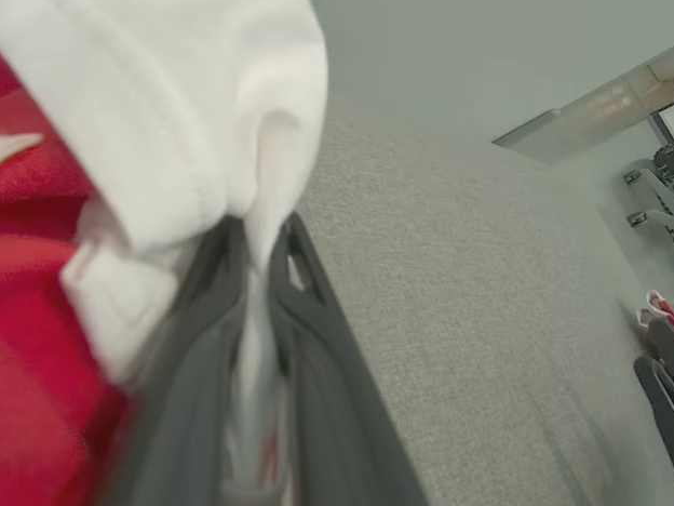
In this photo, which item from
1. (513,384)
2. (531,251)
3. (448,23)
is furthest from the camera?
(448,23)

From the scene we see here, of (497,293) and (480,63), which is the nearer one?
(497,293)

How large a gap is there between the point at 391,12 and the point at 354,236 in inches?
22.04

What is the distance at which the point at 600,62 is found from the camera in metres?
1.042

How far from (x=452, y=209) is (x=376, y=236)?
93 mm

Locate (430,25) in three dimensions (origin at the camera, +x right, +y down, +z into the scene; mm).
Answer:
(134, -326, 756)

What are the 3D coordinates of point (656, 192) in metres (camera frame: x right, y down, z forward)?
(1.245, -0.245, 2.279)

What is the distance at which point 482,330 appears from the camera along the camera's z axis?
287mm

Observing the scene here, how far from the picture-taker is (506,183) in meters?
0.425

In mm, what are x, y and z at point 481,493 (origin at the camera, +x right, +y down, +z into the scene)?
(55, 94, 229)

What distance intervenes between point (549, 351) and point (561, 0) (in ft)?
2.199

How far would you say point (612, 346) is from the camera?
42.6 centimetres

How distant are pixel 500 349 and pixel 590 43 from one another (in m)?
0.868

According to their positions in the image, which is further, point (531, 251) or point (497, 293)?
point (531, 251)

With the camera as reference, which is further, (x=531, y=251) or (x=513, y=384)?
(x=531, y=251)

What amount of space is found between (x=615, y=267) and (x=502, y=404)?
32.1 centimetres

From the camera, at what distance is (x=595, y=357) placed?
38.9 centimetres

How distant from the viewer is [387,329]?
226mm

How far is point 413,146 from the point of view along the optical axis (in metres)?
0.336

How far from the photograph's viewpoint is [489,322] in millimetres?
296

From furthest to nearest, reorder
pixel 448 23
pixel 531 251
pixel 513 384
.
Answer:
pixel 448 23, pixel 531 251, pixel 513 384

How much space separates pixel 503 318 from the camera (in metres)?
0.309
